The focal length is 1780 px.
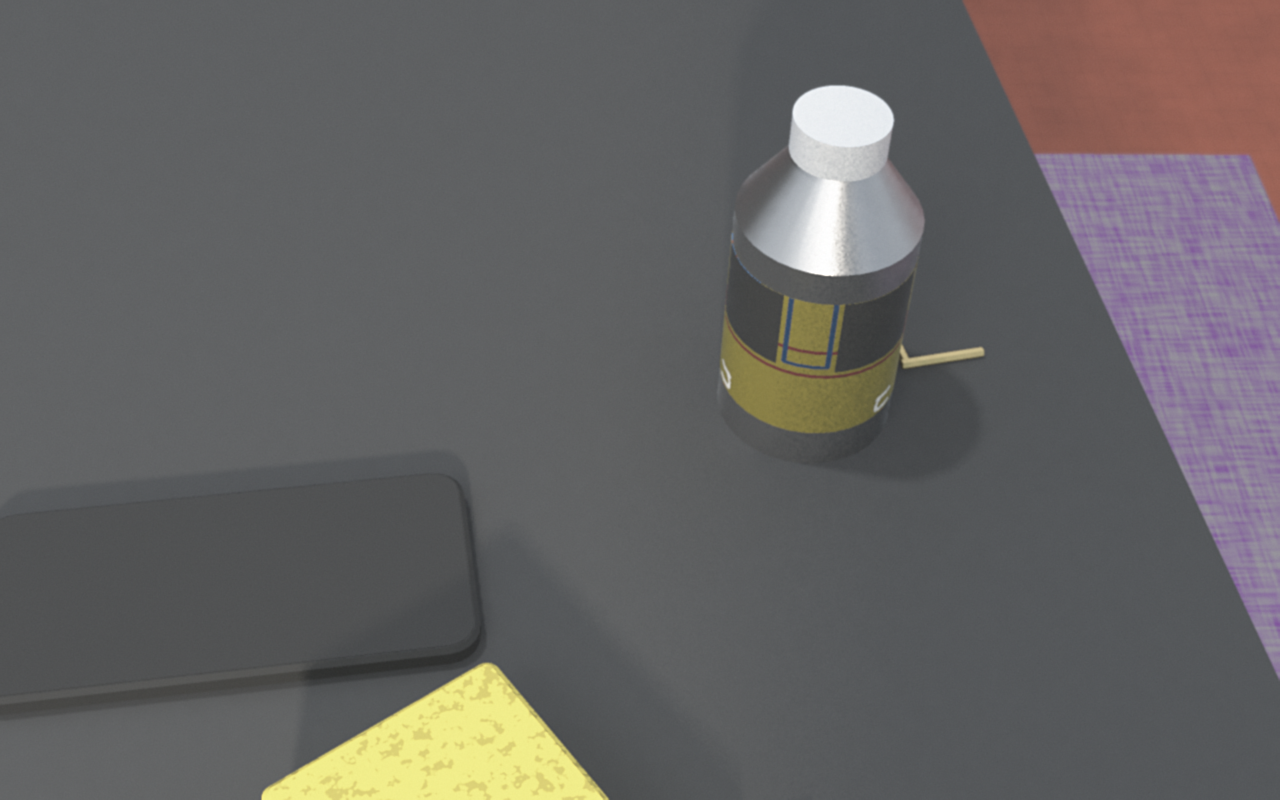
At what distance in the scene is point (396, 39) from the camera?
761mm

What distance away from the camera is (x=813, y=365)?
56.5 cm

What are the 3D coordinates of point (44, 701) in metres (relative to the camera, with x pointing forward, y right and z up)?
(0.516, -0.173, -0.087)

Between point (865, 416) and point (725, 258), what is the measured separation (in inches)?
4.23

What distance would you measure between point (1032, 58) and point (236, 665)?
1.49 meters

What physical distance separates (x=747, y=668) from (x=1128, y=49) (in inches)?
58.31

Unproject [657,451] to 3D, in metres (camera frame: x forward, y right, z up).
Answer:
(0.600, 0.006, -0.017)

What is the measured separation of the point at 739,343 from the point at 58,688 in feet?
0.77

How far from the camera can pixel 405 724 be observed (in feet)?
1.57

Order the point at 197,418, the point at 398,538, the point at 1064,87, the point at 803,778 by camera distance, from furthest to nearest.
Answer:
the point at 1064,87 → the point at 197,418 → the point at 398,538 → the point at 803,778

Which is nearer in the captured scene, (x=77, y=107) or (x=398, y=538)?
(x=398, y=538)

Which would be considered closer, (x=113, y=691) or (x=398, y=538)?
(x=113, y=691)

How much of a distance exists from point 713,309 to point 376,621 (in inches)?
7.26

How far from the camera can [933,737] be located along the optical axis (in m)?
0.53

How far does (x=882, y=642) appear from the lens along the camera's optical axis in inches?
21.57

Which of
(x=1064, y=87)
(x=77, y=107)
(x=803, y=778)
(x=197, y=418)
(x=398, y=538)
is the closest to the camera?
(x=803, y=778)

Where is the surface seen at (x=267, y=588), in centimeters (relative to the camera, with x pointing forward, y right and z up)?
(54.4, -11.4, -5.8)

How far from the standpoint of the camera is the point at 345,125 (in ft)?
2.36

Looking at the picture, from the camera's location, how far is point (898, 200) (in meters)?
0.54

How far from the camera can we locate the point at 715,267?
0.67 meters

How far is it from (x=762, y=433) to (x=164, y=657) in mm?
205

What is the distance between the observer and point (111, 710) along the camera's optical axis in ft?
1.71

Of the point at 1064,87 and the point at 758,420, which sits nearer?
the point at 758,420
